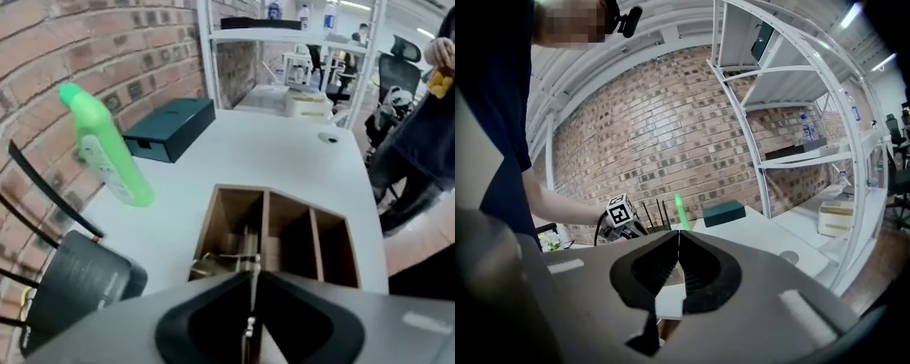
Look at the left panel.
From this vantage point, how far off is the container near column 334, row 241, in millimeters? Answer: 178 millimeters or so.
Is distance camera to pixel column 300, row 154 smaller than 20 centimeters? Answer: Nope
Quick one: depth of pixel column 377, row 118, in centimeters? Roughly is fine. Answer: Close to 82 centimeters.
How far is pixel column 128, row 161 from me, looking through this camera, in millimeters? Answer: Looks like 239 millimeters.
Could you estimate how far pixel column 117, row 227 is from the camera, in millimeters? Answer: 272 millimeters, roughly.
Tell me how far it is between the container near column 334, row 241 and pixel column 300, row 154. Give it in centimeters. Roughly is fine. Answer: Best guess: 24 centimeters.
